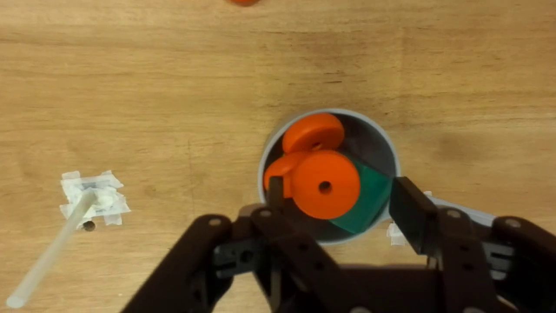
how much further is the spot at 32,261 than the spot at 274,284 from the cam
14.6 centimeters

How far is the spot at 205,152 from me, looking through this camera?
23.9 centimeters

Estimate the camera's range to the spot at 233,252.
11.4 centimeters

Camera-to-spot at 473,51 range?
23.8 centimeters

The spot at 19,51: less than 30 centimeters from camera?
yep

Tell me how far it is between the spot at 19,51 and the spot at 32,261.
15.8 centimeters

